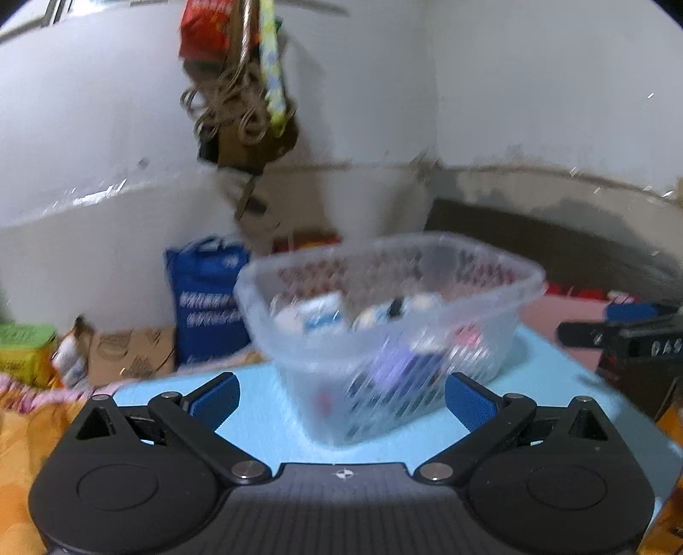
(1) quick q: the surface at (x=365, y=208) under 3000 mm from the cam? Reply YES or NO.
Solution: YES
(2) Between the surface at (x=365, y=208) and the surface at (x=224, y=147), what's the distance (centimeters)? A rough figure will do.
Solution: 66 cm
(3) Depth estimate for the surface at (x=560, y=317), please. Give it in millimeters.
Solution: 738 mm
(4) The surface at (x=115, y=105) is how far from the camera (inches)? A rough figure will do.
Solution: 25 in
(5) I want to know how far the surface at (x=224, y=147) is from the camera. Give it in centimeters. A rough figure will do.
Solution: 69 cm
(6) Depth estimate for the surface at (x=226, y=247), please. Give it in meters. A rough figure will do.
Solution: 0.97 m
